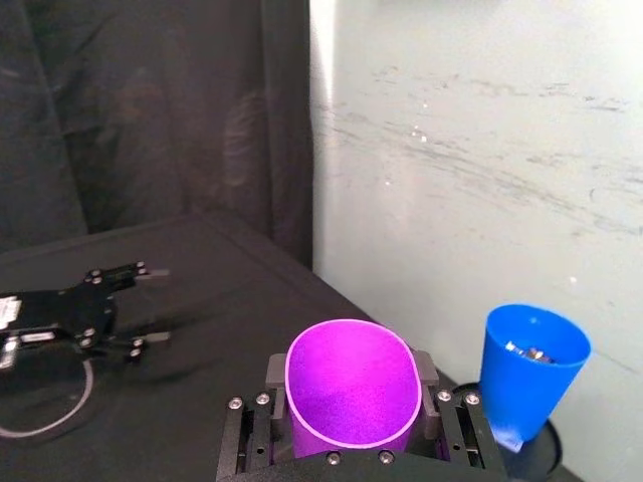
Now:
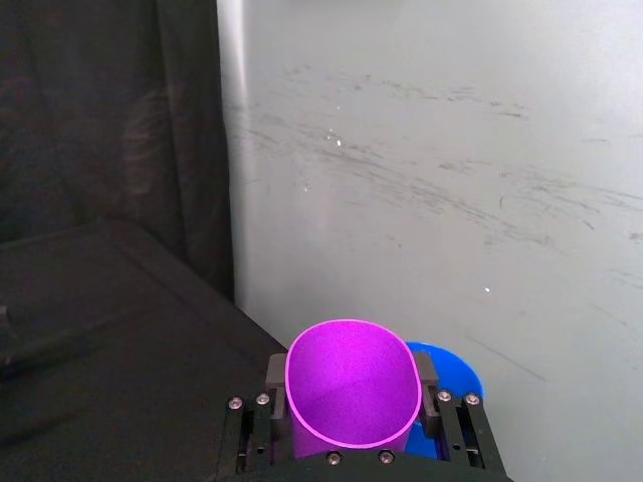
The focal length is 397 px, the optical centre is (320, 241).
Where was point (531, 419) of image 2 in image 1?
[618, 410]
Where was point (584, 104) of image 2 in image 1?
out of view
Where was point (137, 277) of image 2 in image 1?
[241, 258]
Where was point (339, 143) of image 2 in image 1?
[424, 139]
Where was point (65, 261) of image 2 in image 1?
[180, 242]
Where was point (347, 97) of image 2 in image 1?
[434, 96]
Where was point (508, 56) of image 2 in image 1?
[607, 52]
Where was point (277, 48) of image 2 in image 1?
[365, 51]
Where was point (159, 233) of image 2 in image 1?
[251, 222]
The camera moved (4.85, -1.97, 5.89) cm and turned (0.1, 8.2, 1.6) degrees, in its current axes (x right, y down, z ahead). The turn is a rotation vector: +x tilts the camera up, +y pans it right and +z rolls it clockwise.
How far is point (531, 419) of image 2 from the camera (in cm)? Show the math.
In image 1: (618, 410)
Lens distortion: small
Corrected for the turn = (618, 410) rotated by (-0.1, -8.2, -1.6) degrees = (541, 389)
Shift in y = 389 − 419 = -30 px
Pixels from centre = 389 − 241 = 148 px
Depth = (focal length × move down − pixels from centre × move ahead) / shift = (397 × (-1.97) − 148 × 5.89) / (-30) = (-782.09 − 871.72) / (-30) = -1653.81 / (-30) = 55.1 cm
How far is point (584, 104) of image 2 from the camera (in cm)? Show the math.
In image 1: out of view, so can't triangulate
Depth by eye ≈ 41.4 cm
